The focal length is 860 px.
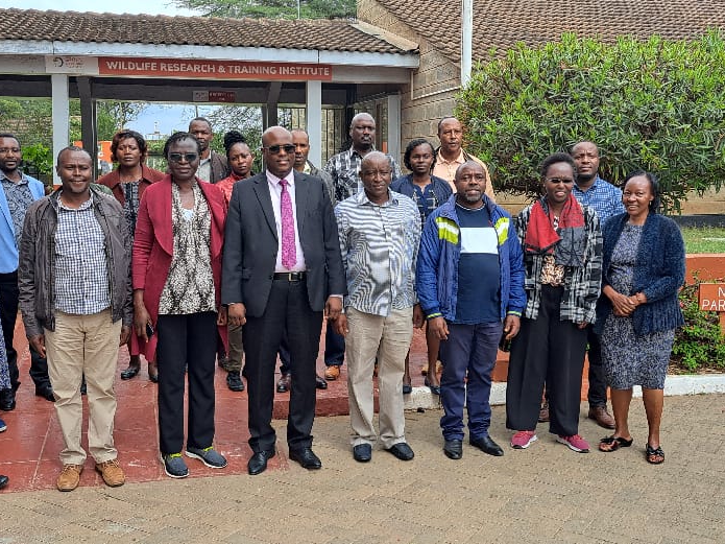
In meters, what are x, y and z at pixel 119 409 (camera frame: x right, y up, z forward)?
(-1.66, -0.94, 5.84)

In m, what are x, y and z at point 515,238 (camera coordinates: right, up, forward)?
(0.90, 0.20, 5.15)

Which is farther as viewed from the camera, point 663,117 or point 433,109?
point 433,109

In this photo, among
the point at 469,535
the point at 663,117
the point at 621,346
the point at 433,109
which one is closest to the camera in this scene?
the point at 469,535

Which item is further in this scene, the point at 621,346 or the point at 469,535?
the point at 621,346

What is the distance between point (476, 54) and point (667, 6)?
7.37 meters

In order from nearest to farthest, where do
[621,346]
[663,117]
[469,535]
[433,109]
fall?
[469,535]
[621,346]
[663,117]
[433,109]

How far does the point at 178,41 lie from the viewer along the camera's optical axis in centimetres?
1373

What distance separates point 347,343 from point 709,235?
10.9m

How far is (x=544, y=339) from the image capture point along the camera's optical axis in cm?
529

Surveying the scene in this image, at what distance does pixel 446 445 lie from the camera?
521cm

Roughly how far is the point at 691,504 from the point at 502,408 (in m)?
1.98

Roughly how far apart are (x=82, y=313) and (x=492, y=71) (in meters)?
5.67

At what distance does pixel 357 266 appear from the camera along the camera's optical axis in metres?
4.90

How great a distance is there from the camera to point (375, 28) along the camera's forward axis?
17.6 m

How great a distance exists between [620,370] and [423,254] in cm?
136

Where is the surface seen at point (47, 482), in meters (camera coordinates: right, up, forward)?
(-1.68, -1.13, 4.56)

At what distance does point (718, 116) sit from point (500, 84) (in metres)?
2.08

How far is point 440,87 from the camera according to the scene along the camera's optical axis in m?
14.4

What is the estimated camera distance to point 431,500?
4.47m

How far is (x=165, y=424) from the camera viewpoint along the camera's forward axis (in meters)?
4.73

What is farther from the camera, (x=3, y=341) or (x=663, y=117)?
(x=663, y=117)

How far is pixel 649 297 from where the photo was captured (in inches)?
196
